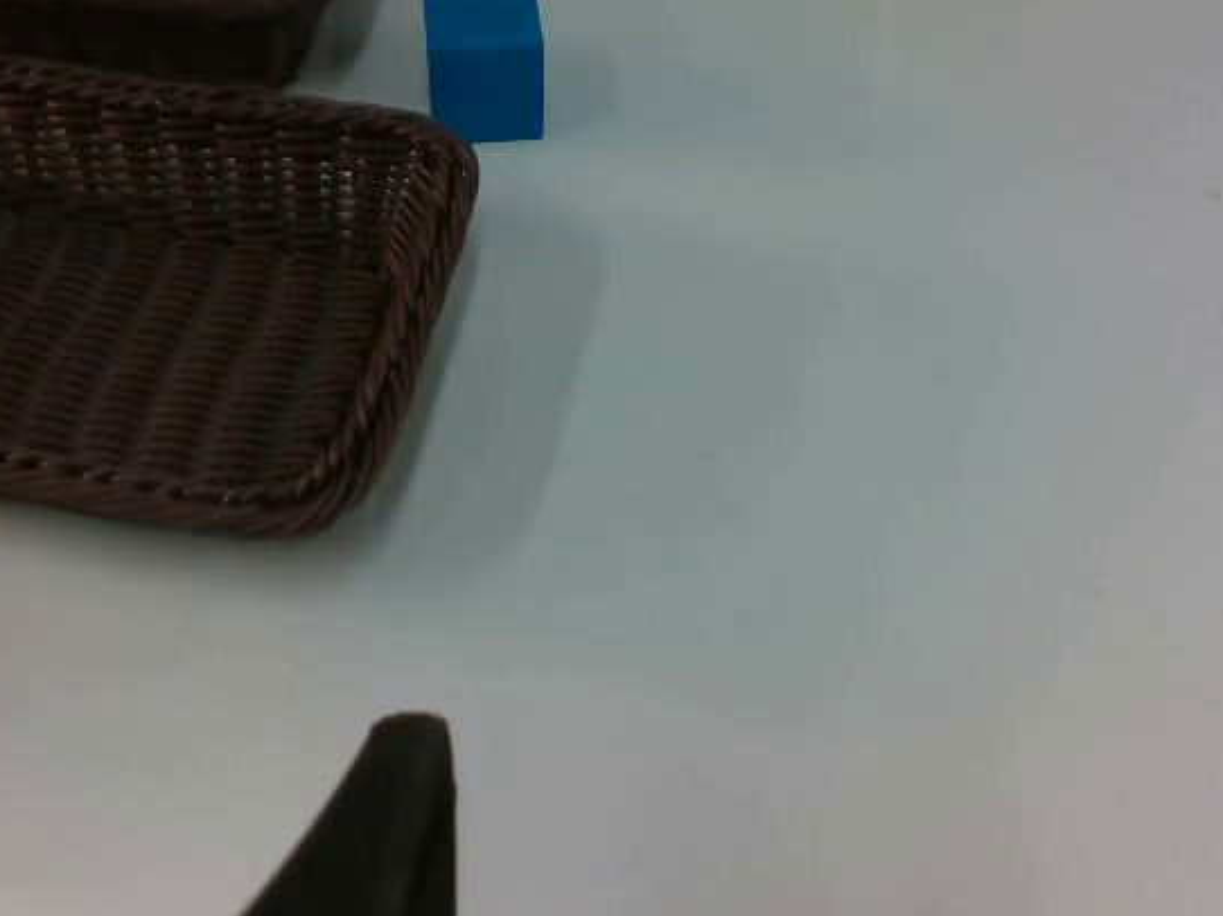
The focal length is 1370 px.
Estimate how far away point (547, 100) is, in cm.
62.6
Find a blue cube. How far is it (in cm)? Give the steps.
Position in the image: (484, 55)
Opposite edges: (428, 64), (545, 58)
Size in pixels = √((545 − 428)² + (64 − 58)²) = 117 px
True size ≈ 4.9 cm
Depth = focal length × true size / size in pixels = 1370 × 4.9 / 117 = 57.4 cm
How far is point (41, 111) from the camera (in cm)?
53.6
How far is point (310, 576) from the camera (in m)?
0.459
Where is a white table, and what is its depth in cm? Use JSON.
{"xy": [856, 418], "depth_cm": 50.2}
